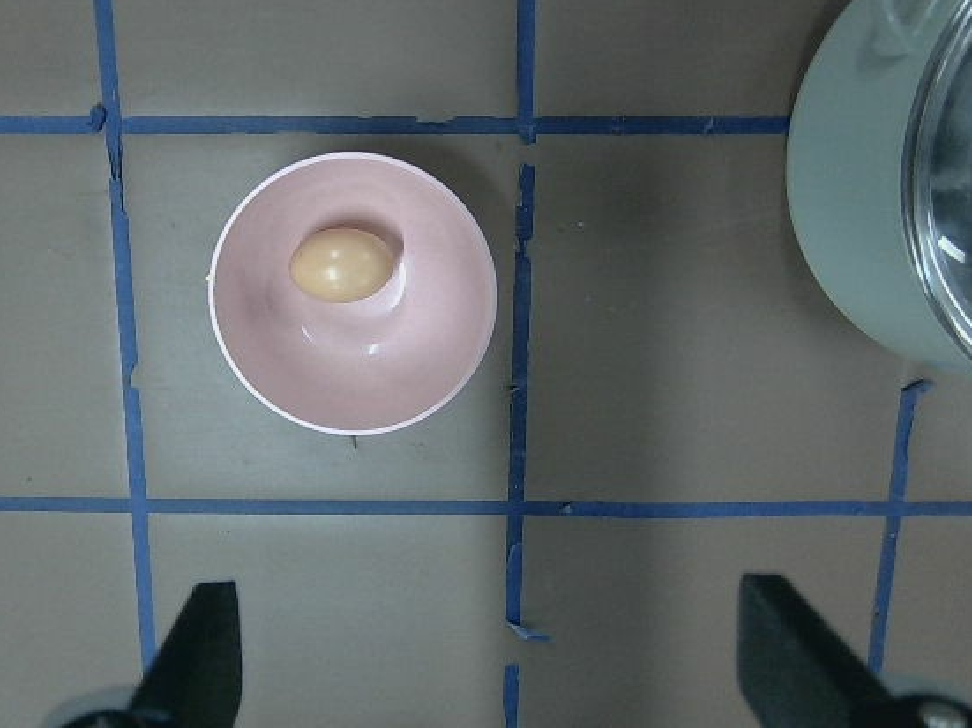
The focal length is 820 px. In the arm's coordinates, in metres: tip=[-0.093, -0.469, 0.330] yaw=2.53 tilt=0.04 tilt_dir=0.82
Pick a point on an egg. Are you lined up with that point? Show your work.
Egg: at (337, 265)
Spot straight below the gripper: (448, 324)
Gap right in the picture ≈ -0.060 m
Gap up in the picture ≈ 0.036 m
Picture right, in the arm's axes = (cos(yaw), sin(yaw)) = (cos(2.53), sin(2.53)) = (-0.819, 0.574)
Picture up, in the arm's axes = (-sin(yaw), cos(yaw)) = (-0.574, -0.819)
Move = gap right × picture right + gap up × picture up = -0.060 × (-0.819, 0.574) + 0.036 × (-0.574, -0.819) = (0.028, -0.064) m
Goal = tip + move = (-0.093, -0.469) + (0.028, -0.064) = (-0.065, -0.533) m
Distance to move = √(0.028² + (-0.064)²) = 0.070 m
Lined up (within 0.02 m)? 0.070 ≥ 0.02, so no
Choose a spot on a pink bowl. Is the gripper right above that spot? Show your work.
Pink bowl: at (369, 365)
Spot straight below the gripper: (448, 324)
Gap right in the picture ≈ -0.046 m
Gap up in the picture ≈ -0.026 m
Picture right, in the arm's axes = (cos(yaw), sin(yaw)) = (cos(2.53), sin(2.53)) = (-0.819, 0.574)
Picture up, in the arm's axes = (-sin(yaw), cos(yaw)) = (-0.574, -0.819)
Move = gap right × picture right + gap up × picture up = -0.046 × (-0.819, 0.574) + (-0.026) × (-0.574, -0.819) = (0.053, -0.005) m
Goal = tip + move = (-0.093, -0.469) + (0.053, -0.005) = (-0.040, -0.474) m
Distance to move = √(0.053² + (-0.005)²) = 0.053 m
Lined up (within 0.02 m)? 0.053 ≥ 0.02, so no
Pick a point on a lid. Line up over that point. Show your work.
Lid: at (941, 182)
Spot straight below the gripper: (448, 324)
Gap right in the picture ≈ 0.215 m
Gap up in the picture ≈ 0.075 m
Picture right, in the arm's axes = (cos(yaw), sin(yaw)) = (cos(2.53), sin(2.53)) = (-0.819, 0.574)
Picture up, in the arm's axes = (-sin(yaw), cos(yaw)) = (-0.574, -0.819)
Move = gap right × picture right + gap up × picture up = 0.215 × (-0.819, 0.574) + 0.075 × (-0.574, -0.819) = (-0.219, 0.062) m
Goal = tip + move = (-0.093, -0.469) + (-0.219, 0.062) = (-0.312, -0.407) m
Distance to move = √((-0.219)² + 0.062²) = 0.228 m
Lined up before moving (within 0.02 m)? 0.228 ≥ 0.02, so no
